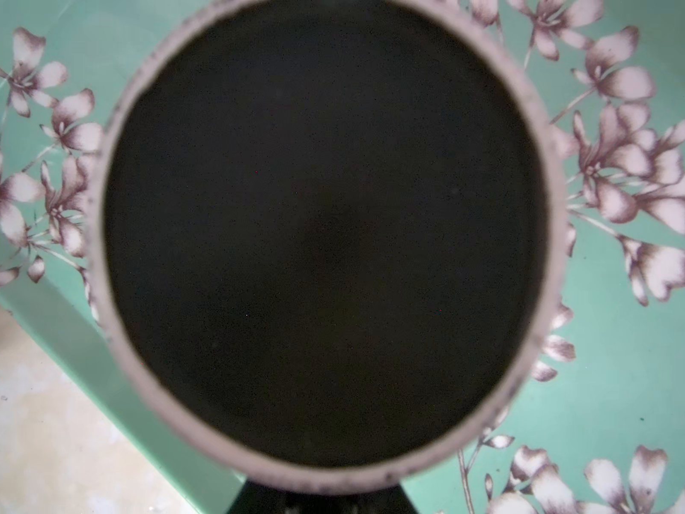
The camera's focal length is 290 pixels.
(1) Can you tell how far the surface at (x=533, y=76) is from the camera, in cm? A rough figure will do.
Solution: 14 centimeters
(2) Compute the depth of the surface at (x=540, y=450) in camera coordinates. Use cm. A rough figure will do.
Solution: 16 centimeters
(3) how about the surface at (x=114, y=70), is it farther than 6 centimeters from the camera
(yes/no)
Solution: yes
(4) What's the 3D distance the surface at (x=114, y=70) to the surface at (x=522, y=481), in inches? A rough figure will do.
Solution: 11 inches
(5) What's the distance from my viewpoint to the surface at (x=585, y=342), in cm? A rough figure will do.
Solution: 15 centimeters
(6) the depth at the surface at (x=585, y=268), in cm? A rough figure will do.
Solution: 15 centimeters
